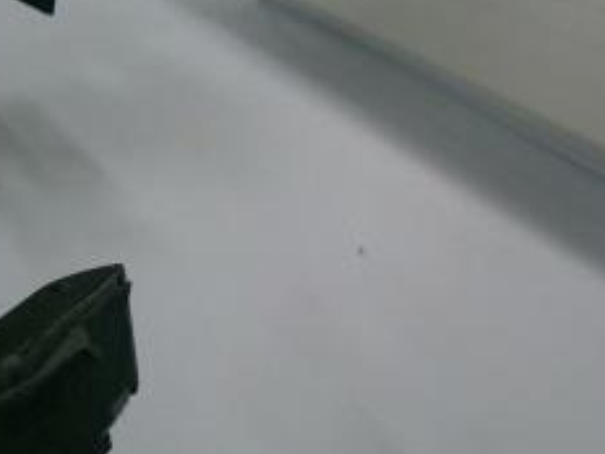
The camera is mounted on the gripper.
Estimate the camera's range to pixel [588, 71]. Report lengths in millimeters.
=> 267 mm.
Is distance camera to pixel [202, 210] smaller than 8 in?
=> No.
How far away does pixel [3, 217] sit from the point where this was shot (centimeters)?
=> 27.3 cm.
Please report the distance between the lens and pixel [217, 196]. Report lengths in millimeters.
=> 263 mm.
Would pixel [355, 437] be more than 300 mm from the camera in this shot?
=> No.
